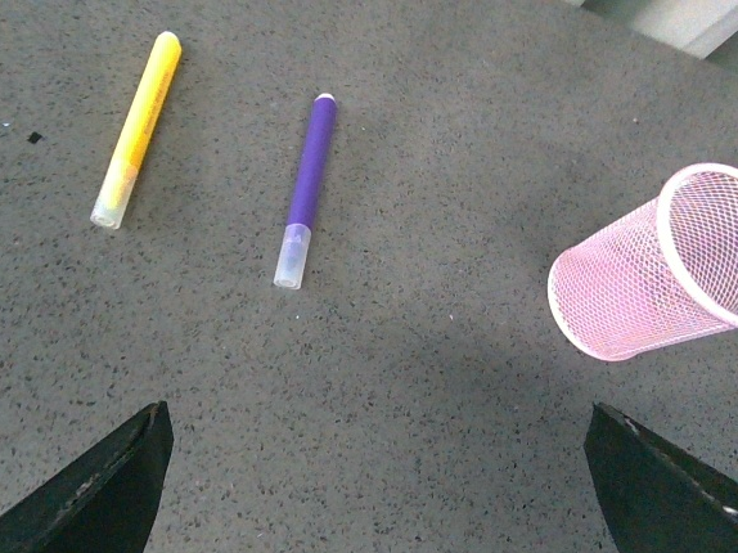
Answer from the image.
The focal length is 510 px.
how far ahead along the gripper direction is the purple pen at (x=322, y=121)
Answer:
26.1 centimetres.
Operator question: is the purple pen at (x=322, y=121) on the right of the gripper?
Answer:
No.
